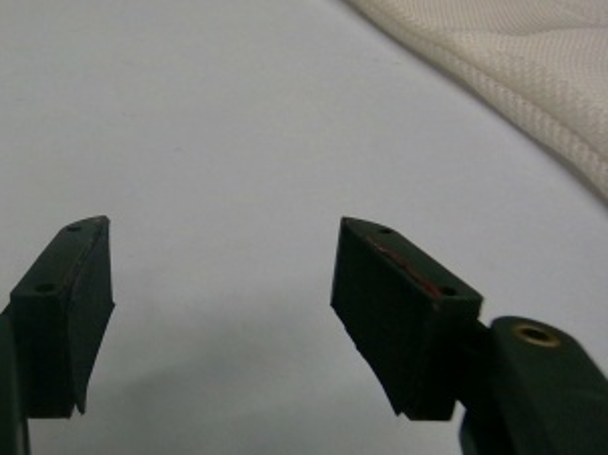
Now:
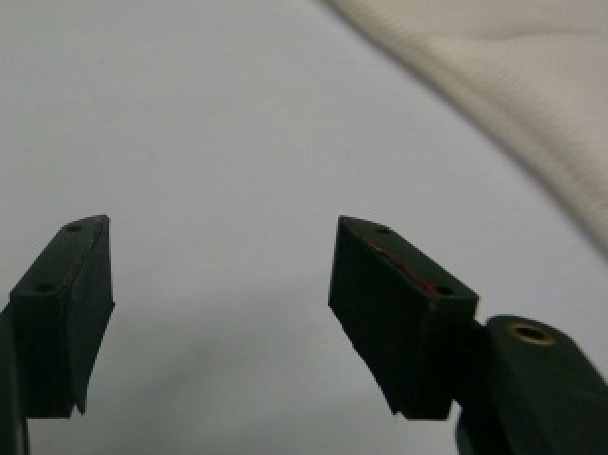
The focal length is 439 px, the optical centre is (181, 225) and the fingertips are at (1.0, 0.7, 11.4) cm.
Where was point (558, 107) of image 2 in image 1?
[590, 98]
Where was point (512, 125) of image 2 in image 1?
[542, 116]
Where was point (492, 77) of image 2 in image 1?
[519, 70]
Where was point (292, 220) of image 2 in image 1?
[308, 217]
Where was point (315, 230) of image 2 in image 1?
[323, 229]
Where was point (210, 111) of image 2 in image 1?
[225, 110]
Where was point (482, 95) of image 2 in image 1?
[509, 88]
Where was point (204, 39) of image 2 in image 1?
[220, 39]
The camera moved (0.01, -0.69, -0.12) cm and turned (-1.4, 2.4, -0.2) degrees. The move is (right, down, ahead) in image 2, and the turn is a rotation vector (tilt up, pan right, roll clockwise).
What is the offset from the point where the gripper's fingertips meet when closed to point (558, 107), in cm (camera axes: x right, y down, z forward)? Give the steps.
Match in image 1: (590, 98)
Lens distortion: small
Without the rotation = (590, 98) rotated by (1.4, -2.4, 0.2) degrees = (560, 93)
Shift in y = 93 - 107 = -14 px
Pixels from centre = 93 - 225 = -132 px
Depth = (focal length × move down - pixels from centre × move ahead) / shift = (439 × (-0.69) - (-132) × (-0.12)) / (-14) = (-302.91 - 15.84) / (-14) = -318.75 / (-14) = 22.8 cm
Right of the camera ≈ 19.9 cm
Down from the camera ≈ -6.2 cm
Offset = (right, down, depth) - fingertips = (19.9, -6.2, 22.8) - (1.0, 0.7, 11.4) = (18.9, -6.9, 11.4) cm
Is that point where the fingertips would close? no
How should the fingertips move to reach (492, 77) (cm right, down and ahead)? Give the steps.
Match in image 1: (519, 70)
Lens distortion: small
Without the rotation = (519, 70) rotated by (1.4, -2.4, 0.2) degrees = (494, 64)
Shift in y = 64 - 77 = -13 px
Pixels from centre = 64 - 225 = -161 px
Depth = (focal length × move down - pixels from centre × move ahead) / shift = (439 × (-0.69) - (-161) × (-0.12)) / (-13) = (-302.91 - 19.32) / (-13) = -322.23 / (-13) = 24.8 cm
Right of the camera ≈ 17.8 cm
Down from the camera ≈ -8.5 cm
Offset = (right, down, depth) - fingertips = (17.8, -8.5, 24.8) - (1.0, 0.7, 11.4) = (16.8, -9.2, 13.4) cm
Is that point where the fingertips would close? no
